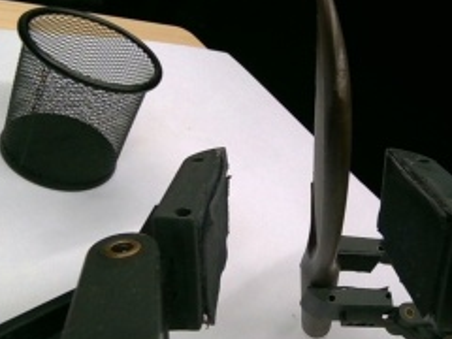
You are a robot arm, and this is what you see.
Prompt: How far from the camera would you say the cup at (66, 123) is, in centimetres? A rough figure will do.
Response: 26 centimetres

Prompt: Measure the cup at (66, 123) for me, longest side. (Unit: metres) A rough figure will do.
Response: 0.13 metres

